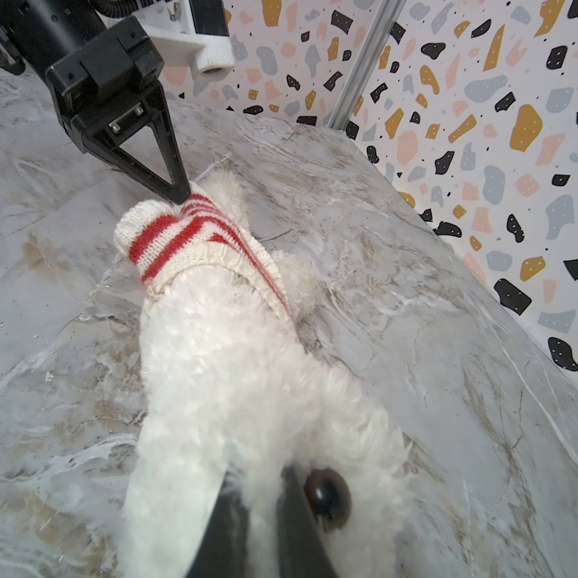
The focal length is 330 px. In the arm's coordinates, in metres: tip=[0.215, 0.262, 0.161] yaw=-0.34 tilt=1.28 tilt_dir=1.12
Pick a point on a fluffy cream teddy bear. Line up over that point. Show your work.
Fluffy cream teddy bear: at (256, 414)
Going straight down, the gripper lands at: (256, 470)
Gap right in the picture ~ -0.002 m
Gap up in the picture ~ 0.013 m
Picture right, in the arm's axes = (cos(yaw), sin(yaw)) = (cos(-0.34), sin(-0.34)) = (0.943, -0.333)
Picture up, in the arm's axes = (-sin(yaw), cos(yaw)) = (0.333, 0.943)
Move = gap right * picture right + gap up * picture up = -0.002 * (0.943, -0.333) + 0.013 * (0.333, 0.943) = (0.002, 0.013) m
Target = tip + move = (0.215, 0.262) + (0.002, 0.013) = (0.217, 0.275) m
Distance to move = sqrt(0.002**2 + 0.013**2) = 0.013 m
Lined up already (within 0.02 m)? 0.013 < 0.02, so yes
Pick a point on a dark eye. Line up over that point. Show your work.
Dark eye: at (327, 488)
Going straight down, the gripper lands at: (256, 470)
Gap right in the picture ~ 0.018 m
Gap up in the picture ~ -0.004 m
Picture right, in the arm's axes = (cos(yaw), sin(yaw)) = (cos(-0.34), sin(-0.34)) = (0.943, -0.333)
Picture up, in the arm's axes = (-sin(yaw), cos(yaw)) = (0.333, 0.943)
Move = gap right * picture right + gap up * picture up = 0.018 * (0.943, -0.333) + (-0.004) * (0.333, 0.943) = (0.016, -0.010) m
Target = tip + move = (0.215, 0.262) + (0.016, -0.010) = (0.231, 0.252) m
Distance to move = sqrt(0.016**2 + (-0.010)**2) = 0.019 m
Lined up already (within 0.02 m)? 0.019 < 0.02, so yes
